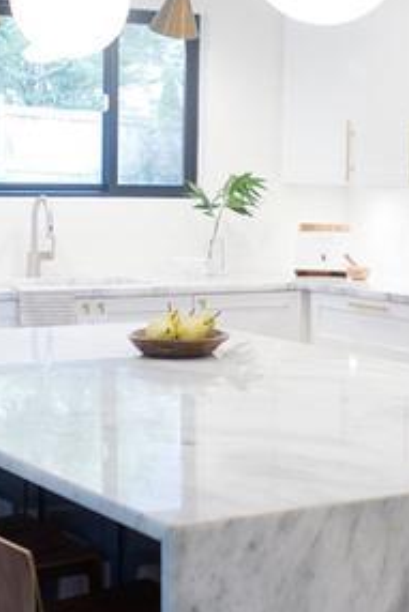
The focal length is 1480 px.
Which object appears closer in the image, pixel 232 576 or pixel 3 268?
pixel 232 576

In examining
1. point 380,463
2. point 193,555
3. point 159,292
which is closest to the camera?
point 193,555

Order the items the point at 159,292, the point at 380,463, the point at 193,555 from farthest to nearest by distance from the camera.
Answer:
the point at 159,292
the point at 380,463
the point at 193,555

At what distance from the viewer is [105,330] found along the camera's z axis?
4403 millimetres

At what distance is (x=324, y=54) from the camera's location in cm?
670

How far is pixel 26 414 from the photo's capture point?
2954 millimetres

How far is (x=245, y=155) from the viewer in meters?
7.02

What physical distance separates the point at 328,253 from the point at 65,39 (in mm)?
3267

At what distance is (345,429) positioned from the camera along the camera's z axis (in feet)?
9.20

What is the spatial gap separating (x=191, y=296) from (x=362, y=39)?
1.35m

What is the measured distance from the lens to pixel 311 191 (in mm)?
7202

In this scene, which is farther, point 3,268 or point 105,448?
point 3,268

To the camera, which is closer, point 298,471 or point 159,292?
point 298,471

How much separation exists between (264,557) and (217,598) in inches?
3.6

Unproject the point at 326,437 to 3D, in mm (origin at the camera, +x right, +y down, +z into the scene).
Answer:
(223, 241, 2703)

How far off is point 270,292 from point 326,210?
0.89 meters

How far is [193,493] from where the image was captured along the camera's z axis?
223cm

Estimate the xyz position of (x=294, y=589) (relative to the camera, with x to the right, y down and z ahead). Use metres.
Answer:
(0.13, 0.41, 2.16)

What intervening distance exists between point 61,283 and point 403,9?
1.83 m

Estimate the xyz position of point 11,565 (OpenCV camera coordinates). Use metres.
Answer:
(-0.29, 0.40, 2.29)

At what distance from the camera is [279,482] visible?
2325 millimetres

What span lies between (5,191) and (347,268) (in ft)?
5.14

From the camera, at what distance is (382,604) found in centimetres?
226
